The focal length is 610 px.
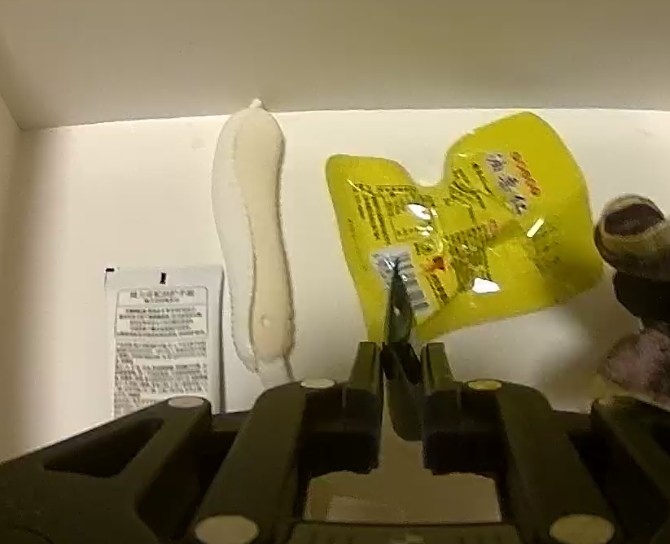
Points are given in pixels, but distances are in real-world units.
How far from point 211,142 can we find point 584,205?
0.157m

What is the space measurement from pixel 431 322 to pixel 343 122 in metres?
0.095

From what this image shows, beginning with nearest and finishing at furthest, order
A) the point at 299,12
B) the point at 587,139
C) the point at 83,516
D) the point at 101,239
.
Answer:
the point at 83,516 < the point at 299,12 < the point at 101,239 < the point at 587,139

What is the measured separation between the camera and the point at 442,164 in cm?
25.3

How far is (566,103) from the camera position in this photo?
0.267 m

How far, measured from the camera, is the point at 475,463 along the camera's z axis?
98mm

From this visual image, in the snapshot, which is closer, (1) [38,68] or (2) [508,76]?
(1) [38,68]

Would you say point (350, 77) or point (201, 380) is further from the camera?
point (350, 77)

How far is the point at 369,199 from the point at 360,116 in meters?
0.048

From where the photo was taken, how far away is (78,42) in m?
0.197

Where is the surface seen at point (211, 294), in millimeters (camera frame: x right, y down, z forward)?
(-46, 9, 220)

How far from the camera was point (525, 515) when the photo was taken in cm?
6.5

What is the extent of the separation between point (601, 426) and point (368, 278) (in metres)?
0.137

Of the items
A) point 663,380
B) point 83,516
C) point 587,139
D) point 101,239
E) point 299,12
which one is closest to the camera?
point 83,516

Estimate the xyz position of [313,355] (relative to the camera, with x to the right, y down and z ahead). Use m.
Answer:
(-0.008, 0.030, 0.218)

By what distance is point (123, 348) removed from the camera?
203 millimetres

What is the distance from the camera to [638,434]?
0.256ft

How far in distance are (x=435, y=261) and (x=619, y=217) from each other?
0.089 m

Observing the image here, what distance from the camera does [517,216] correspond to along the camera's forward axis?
22.7 centimetres

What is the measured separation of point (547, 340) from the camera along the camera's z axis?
23.0 centimetres

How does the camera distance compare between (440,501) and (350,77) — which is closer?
(440,501)

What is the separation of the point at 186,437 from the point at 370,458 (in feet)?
0.107

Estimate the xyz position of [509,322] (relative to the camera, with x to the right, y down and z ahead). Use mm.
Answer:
(68, 21, 231)
